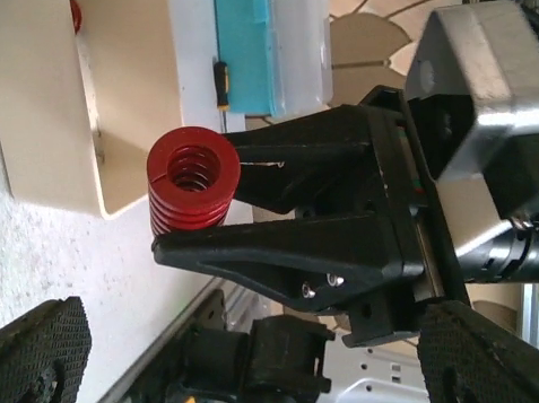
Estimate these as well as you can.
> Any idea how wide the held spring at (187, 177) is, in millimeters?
About 26 millimeters.
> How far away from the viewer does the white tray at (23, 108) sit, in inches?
It's roughly 9.6 inches from the lens.
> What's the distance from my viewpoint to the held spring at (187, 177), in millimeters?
Its depth is about 141 millimeters.
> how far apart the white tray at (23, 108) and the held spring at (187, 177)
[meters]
I get 0.153 meters.
